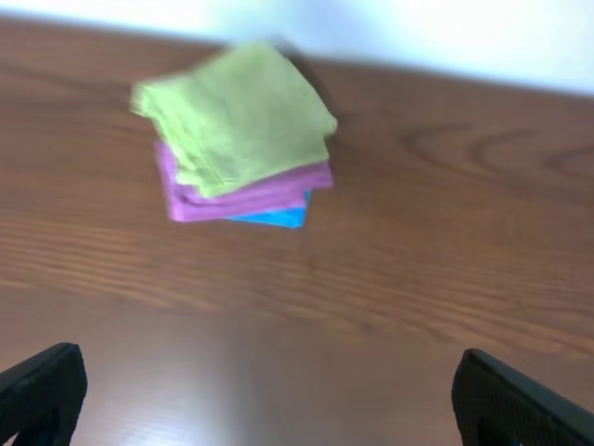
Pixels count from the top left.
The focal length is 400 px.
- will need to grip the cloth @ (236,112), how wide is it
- 154 mm
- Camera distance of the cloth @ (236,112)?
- 393 mm
